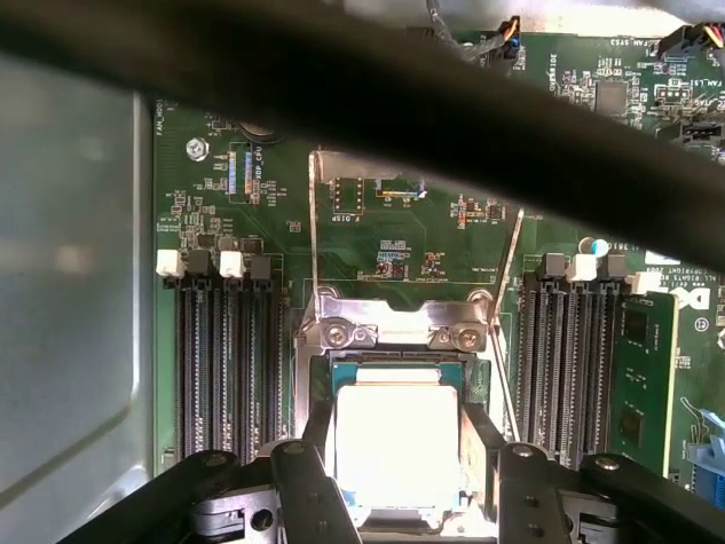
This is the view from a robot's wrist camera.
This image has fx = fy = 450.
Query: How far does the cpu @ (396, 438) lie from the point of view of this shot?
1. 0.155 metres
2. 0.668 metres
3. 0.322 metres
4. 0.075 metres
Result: 1
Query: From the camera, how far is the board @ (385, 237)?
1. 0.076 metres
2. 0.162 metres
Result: 2
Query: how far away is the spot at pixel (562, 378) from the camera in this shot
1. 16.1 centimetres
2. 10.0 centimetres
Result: 1
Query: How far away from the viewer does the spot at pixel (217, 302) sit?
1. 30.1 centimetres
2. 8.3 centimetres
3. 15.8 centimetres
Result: 3
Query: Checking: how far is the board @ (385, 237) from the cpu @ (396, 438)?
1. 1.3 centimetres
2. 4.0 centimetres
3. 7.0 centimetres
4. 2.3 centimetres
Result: 3
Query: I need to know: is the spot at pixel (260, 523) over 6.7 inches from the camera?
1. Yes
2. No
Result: 2
